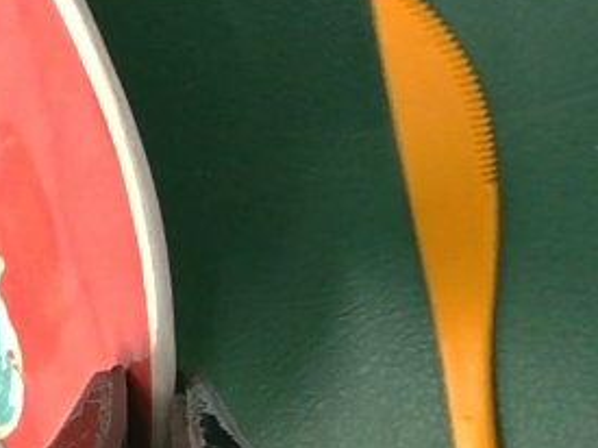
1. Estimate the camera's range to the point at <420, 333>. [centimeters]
17.2 cm
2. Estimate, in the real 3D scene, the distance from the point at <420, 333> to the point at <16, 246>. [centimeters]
7.5 cm
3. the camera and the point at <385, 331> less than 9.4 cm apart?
No
